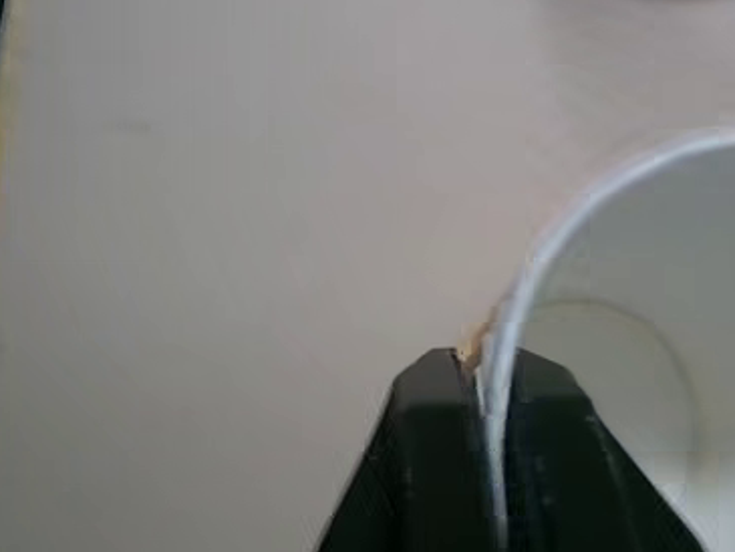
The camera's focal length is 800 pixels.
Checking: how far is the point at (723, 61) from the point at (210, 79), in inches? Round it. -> That's roughly 5 in.
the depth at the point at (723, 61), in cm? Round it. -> 19 cm.
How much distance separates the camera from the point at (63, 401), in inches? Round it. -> Maybe 7 in.
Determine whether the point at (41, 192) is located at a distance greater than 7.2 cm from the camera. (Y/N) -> Y
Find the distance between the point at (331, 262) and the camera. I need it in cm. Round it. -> Close to 18 cm.
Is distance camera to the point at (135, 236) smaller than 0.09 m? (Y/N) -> N
